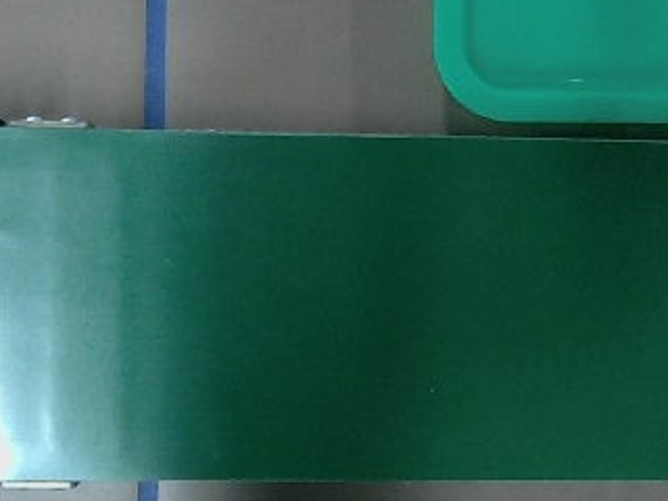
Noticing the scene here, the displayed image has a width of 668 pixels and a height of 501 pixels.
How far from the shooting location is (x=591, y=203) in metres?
0.42

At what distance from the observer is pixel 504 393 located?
42.1 cm

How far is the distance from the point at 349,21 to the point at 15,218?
192mm

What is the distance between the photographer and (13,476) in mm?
402

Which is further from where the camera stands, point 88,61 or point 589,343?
point 88,61

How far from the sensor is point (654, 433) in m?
0.43

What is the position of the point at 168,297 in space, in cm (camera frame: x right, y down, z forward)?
(-7.0, 2.0, 40.8)

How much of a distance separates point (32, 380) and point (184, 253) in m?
0.08

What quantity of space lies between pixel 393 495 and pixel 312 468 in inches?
3.49

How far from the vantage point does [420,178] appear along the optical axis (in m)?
0.42

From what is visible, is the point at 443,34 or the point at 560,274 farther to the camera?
the point at 443,34

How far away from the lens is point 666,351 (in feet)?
1.40

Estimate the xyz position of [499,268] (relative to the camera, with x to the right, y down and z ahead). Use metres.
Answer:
(0.071, 0.008, 0.421)

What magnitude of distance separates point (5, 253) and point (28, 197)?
26 mm

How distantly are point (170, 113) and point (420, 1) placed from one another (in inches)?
5.37

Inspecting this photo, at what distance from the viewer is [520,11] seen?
0.49 metres

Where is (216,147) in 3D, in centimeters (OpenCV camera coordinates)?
(-5.0, -4.3, 40.9)

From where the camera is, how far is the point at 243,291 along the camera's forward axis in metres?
0.41

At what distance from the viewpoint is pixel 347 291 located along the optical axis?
41.5 cm

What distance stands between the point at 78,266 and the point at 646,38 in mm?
303

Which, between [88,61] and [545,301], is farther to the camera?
[88,61]
